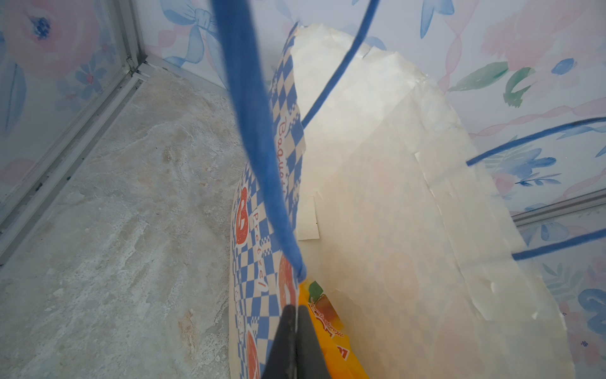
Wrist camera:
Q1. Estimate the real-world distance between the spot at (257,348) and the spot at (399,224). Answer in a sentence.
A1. A straight line from the spot at (257,348) to the spot at (399,224) would be 7.3in long.

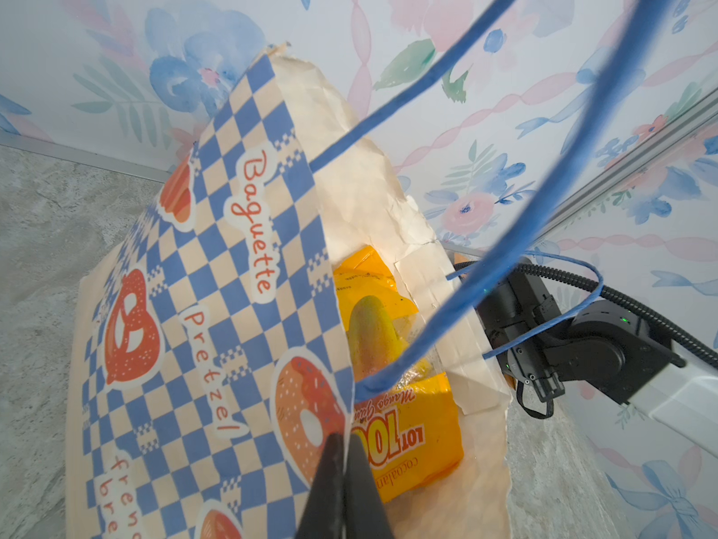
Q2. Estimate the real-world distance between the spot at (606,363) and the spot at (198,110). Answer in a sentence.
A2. A straight line from the spot at (606,363) to the spot at (198,110) would be 20.6in long.

